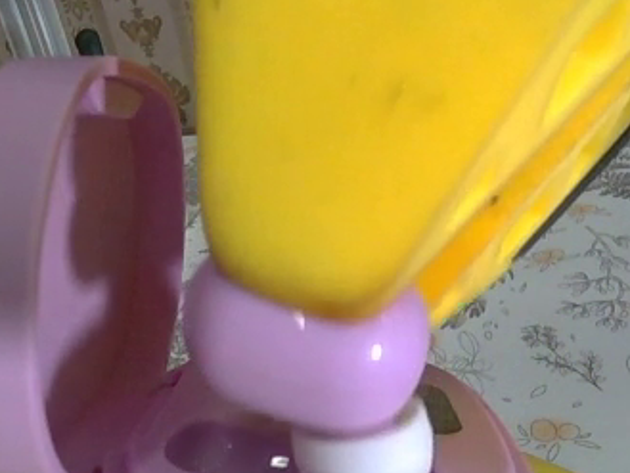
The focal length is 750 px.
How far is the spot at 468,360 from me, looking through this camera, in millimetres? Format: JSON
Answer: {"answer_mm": 363}
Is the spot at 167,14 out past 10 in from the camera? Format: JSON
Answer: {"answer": true}
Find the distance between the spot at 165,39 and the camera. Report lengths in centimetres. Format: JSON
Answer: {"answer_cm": 74.2}
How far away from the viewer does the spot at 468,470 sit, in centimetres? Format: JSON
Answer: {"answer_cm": 6.4}
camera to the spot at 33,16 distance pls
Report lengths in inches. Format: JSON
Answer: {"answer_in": 29.5}
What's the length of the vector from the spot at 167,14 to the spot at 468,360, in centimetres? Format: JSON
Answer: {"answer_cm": 50.8}
